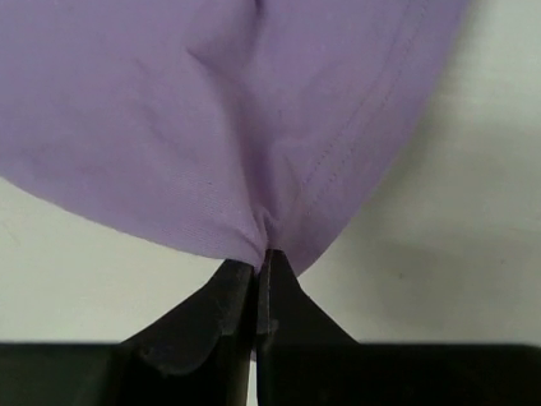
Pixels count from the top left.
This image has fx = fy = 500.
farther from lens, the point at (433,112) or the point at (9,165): The point at (9,165).
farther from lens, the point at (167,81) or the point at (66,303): The point at (66,303).
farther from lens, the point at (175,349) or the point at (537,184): The point at (537,184).
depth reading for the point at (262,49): 19.5 cm.
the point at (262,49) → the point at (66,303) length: 18.6 cm.
